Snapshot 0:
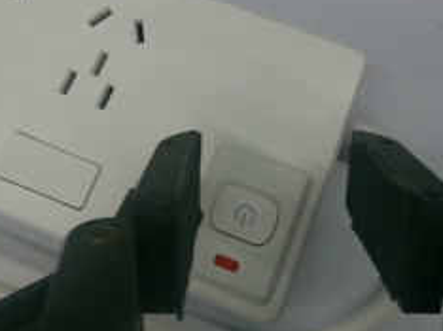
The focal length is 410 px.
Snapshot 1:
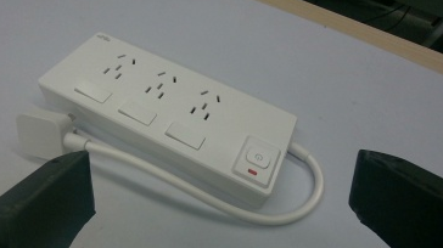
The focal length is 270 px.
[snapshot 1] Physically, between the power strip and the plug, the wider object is the power strip.
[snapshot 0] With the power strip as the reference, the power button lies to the right in the picture.
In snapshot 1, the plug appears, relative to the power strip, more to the left.
